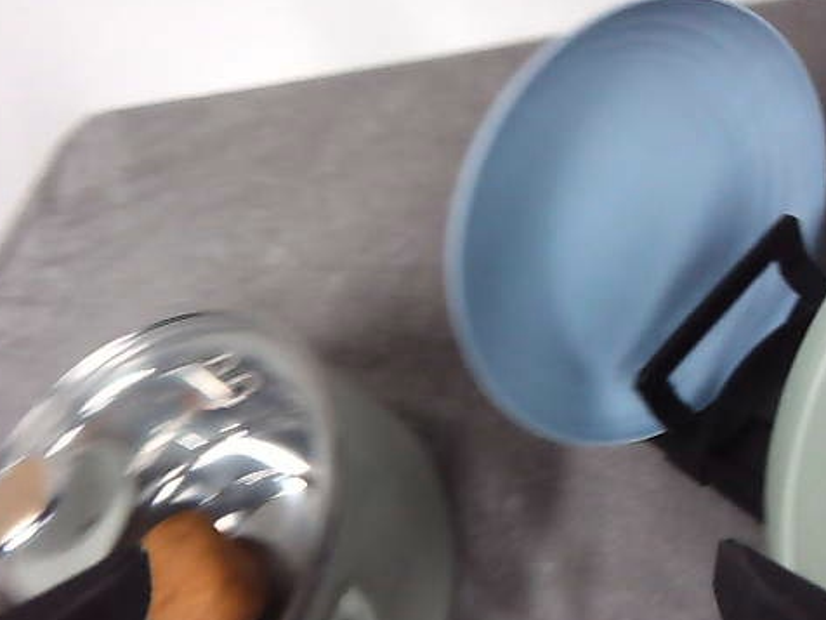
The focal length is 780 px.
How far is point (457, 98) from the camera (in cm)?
62.4
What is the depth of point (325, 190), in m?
0.648
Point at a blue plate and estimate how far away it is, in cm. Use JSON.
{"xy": [639, 155], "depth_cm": 35.9}
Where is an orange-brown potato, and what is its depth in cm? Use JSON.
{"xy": [207, 573], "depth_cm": 39.1}
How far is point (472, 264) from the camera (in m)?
0.332
